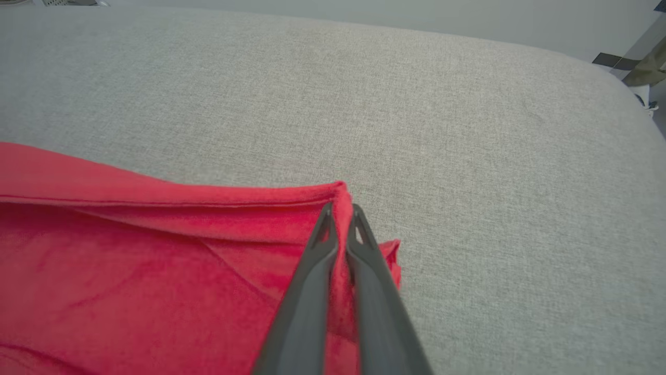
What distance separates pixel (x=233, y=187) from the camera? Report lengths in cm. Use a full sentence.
Pixel (x=233, y=187) lies at roughly 18 cm from the camera.

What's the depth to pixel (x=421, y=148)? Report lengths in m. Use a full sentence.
Pixel (x=421, y=148) sits 0.20 m from the camera.

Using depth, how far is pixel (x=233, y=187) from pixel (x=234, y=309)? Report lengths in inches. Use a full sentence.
Pixel (x=233, y=187) and pixel (x=234, y=309) sit about 3 in from each other.

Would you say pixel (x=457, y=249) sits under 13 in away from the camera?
yes

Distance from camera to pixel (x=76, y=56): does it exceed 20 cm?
yes

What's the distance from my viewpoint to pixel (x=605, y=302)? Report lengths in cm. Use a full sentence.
The range from the camera to pixel (x=605, y=302) is 15 cm.

